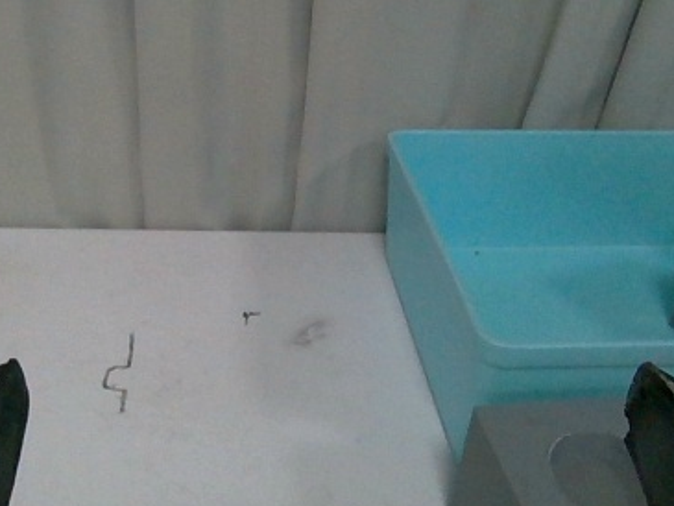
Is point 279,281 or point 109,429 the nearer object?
point 109,429

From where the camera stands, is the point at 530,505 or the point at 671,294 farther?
the point at 671,294

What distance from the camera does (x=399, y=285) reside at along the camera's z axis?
21.09 inches

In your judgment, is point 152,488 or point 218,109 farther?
point 218,109

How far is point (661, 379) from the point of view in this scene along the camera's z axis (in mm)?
101

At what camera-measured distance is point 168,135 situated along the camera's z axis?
21.03 inches

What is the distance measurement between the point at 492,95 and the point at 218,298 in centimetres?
25.1

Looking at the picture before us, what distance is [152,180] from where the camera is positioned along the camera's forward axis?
0.561 meters

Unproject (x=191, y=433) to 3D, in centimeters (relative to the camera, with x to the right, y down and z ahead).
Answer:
(-8.5, 10.5, 42.7)

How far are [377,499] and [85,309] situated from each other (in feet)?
0.794

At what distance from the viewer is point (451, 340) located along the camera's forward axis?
16.18 inches

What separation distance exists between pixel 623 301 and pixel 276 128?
0.934 feet

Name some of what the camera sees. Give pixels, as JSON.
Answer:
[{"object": "box", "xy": [525, 318]}]

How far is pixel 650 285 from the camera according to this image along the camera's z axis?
59.1 centimetres

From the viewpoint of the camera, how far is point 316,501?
39.7 centimetres

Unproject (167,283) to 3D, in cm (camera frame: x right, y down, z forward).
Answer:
(-12.7, 2.3, 53.9)

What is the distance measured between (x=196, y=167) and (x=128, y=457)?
9.27 inches

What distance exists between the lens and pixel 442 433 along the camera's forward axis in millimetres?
445
